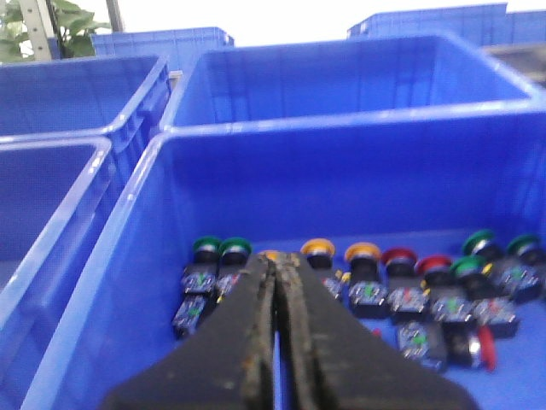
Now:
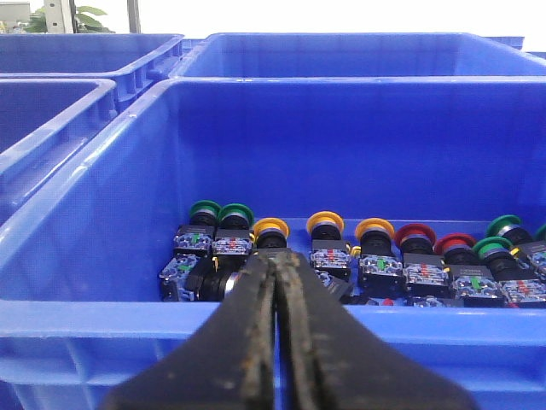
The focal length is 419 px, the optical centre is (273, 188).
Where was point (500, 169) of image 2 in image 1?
[474, 186]
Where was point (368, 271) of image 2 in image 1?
[357, 299]
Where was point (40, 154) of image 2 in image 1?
[58, 245]
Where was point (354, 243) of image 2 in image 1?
[344, 267]
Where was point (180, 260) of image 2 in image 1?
[189, 305]
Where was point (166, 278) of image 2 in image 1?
[179, 323]
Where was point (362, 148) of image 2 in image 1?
[346, 178]
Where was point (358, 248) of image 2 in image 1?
[348, 274]
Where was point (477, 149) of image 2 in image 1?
[452, 172]
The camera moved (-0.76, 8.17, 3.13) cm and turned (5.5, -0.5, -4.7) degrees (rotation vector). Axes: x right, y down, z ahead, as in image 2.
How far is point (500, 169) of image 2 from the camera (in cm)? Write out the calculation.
Match in image 1: (474, 186)
Lens distortion: small
Without the rotation = (474, 186) rotated by (-5.5, 0.5, 4.7) degrees = (478, 243)
Disparity in y = 243 − 169 = 74 px
Pixels from centre = 243 − 188 = 55 px
Depth = (focal length × move down − pixels from centre × move ahead) ÷ disparity = (419 × 8.17 − 55 × 3.13) ÷ 74 = (3423.23 − 172.15) ÷ 74 = 3251.08 ÷ 74 = 43.9 cm
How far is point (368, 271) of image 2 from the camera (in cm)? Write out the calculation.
Match in image 1: (357, 299)
Lens distortion: small
Without the rotation = (357, 299) rotated by (-5.5, 0.5, 4.7) degrees = (352, 350)
Disparity in y = 350 − 271 = 79 px
Pixels from centre = 350 − 188 = 162 px
Depth = (focal length × move down − pixels from centre × move ahead) ÷ disparity = (419 × 8.17 − 162 × 3.13) ÷ 79 = (3423.23 − 507.06) ÷ 79 = 2916.17 ÷ 79 = 36.9 cm
